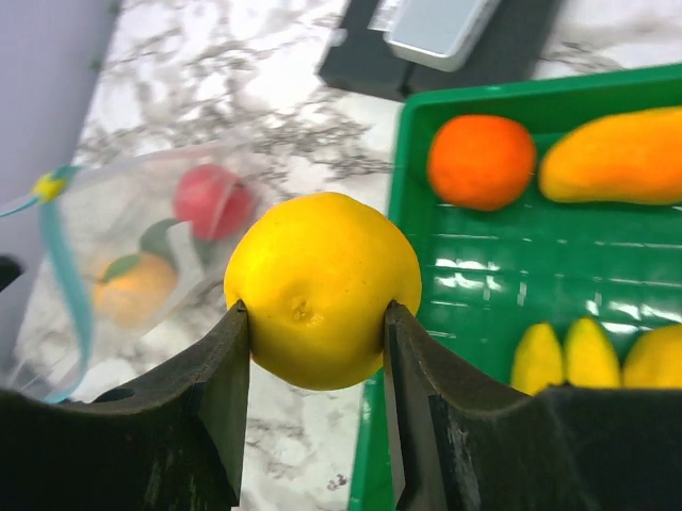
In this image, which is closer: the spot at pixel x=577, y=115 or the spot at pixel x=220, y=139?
the spot at pixel x=577, y=115
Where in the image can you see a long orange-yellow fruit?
x=618, y=154
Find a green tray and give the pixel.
x=469, y=266
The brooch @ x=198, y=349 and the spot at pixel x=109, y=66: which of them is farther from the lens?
no brooch in view
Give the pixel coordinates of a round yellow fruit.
x=323, y=287
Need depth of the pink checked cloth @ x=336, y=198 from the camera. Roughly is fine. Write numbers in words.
pink checked cloth not visible
